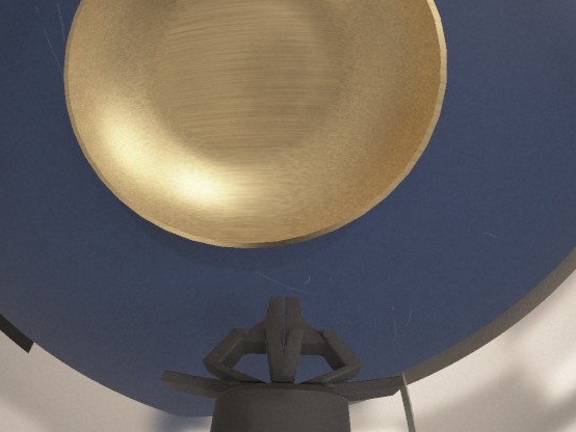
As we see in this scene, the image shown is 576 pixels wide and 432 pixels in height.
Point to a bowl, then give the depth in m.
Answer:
(254, 100), 0.102 m

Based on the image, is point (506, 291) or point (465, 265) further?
point (506, 291)

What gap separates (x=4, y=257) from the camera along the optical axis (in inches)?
6.40

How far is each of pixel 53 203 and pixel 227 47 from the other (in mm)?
176

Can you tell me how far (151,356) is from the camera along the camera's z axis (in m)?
0.26

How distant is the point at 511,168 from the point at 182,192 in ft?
0.71

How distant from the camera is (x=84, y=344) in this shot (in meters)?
0.27

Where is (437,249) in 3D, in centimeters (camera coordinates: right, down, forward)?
(11.4, 2.4, 16.0)

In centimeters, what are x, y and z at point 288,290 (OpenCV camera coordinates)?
(0.1, 5.6, 17.7)

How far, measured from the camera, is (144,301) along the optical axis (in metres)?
0.19

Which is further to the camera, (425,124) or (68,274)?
(68,274)

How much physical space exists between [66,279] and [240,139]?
0.820 feet

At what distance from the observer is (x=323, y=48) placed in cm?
9.0

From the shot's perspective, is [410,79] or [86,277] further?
[86,277]

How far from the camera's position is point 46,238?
147 mm

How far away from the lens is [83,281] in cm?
17.7

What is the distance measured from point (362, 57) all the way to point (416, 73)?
2.5 centimetres

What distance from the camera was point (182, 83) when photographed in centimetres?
9.5
